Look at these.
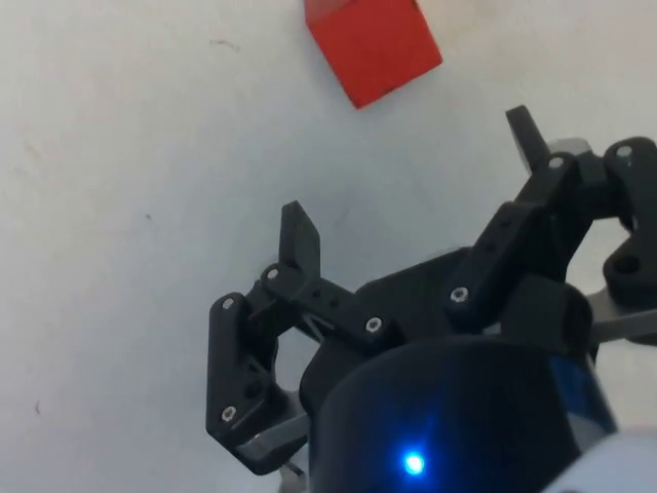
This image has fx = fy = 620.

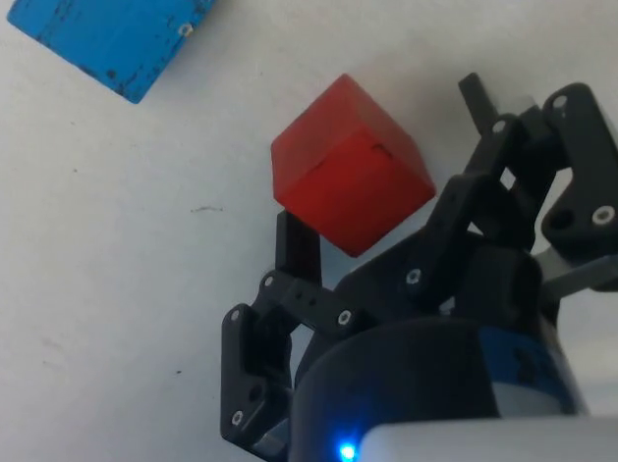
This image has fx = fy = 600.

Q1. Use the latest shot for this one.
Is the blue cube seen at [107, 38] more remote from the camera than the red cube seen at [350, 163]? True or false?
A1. False

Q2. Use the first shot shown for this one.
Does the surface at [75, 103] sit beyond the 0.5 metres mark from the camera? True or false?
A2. False

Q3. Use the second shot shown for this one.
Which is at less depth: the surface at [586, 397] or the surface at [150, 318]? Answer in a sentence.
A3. I'd say the surface at [150, 318].

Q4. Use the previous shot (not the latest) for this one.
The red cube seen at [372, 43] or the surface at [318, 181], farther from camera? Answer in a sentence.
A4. The farther one is the surface at [318, 181].

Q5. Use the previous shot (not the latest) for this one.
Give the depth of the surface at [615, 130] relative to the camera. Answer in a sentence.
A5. It's 0.387 metres away.

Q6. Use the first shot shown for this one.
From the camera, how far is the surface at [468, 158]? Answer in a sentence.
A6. It's about 0.392 metres away.

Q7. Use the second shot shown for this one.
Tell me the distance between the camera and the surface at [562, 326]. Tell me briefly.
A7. Depth: 0.377 metres.

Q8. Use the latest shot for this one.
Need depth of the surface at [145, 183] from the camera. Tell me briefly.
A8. 0.290 metres.

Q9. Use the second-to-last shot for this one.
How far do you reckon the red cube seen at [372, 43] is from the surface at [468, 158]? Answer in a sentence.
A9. They're about 0.127 metres apart.

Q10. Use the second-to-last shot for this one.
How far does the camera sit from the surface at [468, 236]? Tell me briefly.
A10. 0.431 metres from the camera.

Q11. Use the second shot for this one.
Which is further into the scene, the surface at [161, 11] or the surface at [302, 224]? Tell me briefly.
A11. Probably the surface at [302, 224].

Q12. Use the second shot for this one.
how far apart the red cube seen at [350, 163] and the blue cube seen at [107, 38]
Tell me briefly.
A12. Looks like 0.097 metres.

